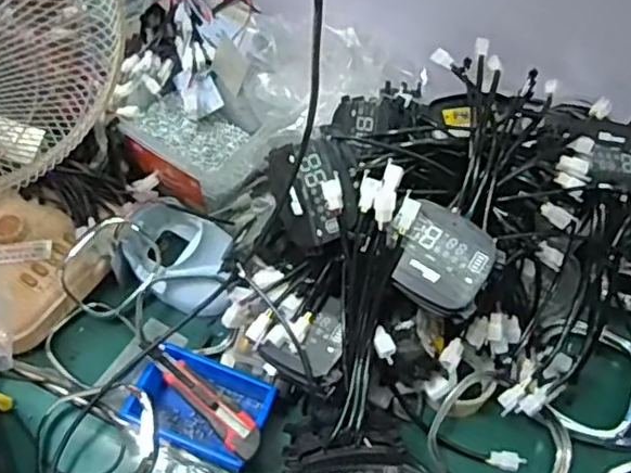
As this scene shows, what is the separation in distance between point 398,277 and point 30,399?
0.457 metres

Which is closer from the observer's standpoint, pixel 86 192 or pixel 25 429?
pixel 25 429

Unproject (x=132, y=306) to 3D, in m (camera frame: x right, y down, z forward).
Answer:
(-0.226, 0.087, 0.808)

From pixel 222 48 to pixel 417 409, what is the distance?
53.6 cm

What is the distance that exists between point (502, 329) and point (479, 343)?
3.7 cm

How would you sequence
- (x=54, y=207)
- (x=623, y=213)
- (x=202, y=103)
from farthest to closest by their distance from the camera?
(x=202, y=103)
(x=54, y=207)
(x=623, y=213)

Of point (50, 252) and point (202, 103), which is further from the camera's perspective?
point (202, 103)

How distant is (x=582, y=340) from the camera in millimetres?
771

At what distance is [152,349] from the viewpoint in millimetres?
735

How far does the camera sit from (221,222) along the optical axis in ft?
2.961

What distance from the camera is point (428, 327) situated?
0.720 m

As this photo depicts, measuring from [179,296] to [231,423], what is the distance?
0.604 ft

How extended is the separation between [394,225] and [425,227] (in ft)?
0.113

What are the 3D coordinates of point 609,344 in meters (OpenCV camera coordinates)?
(0.375, 0.138, 0.853)

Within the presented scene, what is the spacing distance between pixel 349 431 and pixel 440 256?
0.195 metres

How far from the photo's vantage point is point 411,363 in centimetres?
70.0

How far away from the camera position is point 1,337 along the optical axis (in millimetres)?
722

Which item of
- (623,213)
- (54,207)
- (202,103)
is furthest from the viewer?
(202,103)

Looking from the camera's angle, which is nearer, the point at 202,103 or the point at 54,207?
the point at 54,207

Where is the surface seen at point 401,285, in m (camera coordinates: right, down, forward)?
(0.087, 0.051, 0.675)

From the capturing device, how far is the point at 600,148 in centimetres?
74.6

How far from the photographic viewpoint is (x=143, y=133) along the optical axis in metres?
0.886

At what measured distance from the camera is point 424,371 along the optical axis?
2.336 ft
